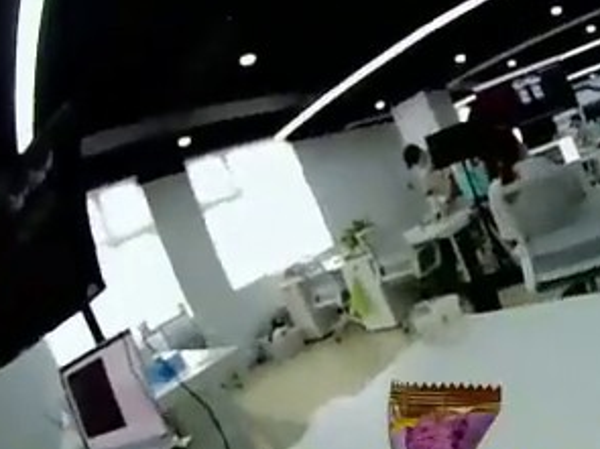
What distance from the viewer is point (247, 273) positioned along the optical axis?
5.414 metres

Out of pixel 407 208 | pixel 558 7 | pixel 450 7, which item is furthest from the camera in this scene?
pixel 407 208

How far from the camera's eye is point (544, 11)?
425.7 cm

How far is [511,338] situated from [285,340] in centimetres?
418.2

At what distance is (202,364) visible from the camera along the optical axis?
2.283 m

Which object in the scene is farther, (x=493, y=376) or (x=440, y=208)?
(x=440, y=208)

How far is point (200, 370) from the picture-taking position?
2142 millimetres

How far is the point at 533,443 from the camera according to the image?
1.434ft

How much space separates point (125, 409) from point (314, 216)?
5.312 metres

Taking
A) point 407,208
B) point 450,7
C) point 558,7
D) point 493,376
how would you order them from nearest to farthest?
point 493,376
point 450,7
point 558,7
point 407,208

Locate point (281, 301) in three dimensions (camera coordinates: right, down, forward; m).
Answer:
(-0.252, 0.971, 5.471)

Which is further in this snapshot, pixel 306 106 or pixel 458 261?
pixel 306 106

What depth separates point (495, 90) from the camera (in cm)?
244.7

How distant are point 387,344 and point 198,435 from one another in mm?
1868

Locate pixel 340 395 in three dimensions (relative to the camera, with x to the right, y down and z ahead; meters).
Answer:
(0.253, 1.242, 2.975)

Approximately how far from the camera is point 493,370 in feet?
2.269

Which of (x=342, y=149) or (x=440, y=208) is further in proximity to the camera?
(x=342, y=149)

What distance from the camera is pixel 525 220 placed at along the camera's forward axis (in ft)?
5.941

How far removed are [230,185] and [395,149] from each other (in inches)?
106.64

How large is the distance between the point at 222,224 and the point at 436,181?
8.779 feet

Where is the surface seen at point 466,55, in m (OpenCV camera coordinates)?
(2.118, -2.374, 5.258)

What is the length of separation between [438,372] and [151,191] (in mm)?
4814

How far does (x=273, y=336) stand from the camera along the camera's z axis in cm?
487.8
